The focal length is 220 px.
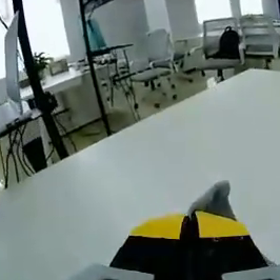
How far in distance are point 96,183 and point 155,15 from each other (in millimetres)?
4358

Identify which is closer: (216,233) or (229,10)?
(216,233)

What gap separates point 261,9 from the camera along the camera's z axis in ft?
15.599

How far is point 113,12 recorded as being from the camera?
4.238 metres

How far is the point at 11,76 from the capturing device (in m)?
0.565

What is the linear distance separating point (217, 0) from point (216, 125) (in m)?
5.727

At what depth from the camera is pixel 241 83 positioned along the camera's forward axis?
691 millimetres

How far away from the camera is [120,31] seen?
4.416 m

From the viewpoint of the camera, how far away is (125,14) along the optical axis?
170.97 inches

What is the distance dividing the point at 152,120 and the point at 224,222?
50.4cm

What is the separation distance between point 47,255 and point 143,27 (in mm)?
5056

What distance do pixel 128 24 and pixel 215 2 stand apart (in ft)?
7.735

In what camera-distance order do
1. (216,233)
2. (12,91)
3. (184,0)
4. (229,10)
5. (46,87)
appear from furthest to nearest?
(229,10)
(184,0)
(46,87)
(12,91)
(216,233)

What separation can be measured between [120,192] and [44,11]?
15.491ft

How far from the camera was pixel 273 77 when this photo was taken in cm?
68.1

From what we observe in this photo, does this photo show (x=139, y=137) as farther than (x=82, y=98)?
No

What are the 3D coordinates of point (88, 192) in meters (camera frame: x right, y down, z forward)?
(-0.092, 0.092, 0.382)

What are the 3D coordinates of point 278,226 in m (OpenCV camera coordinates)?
(0.156, 0.109, 0.211)

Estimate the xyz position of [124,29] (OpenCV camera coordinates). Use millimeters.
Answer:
(-409, -2364, 4435)

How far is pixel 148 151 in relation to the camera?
0.456 meters

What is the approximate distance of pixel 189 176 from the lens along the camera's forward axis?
1.154ft

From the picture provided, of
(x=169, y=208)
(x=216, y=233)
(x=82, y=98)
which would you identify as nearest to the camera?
(x=216, y=233)

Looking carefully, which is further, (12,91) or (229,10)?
(229,10)
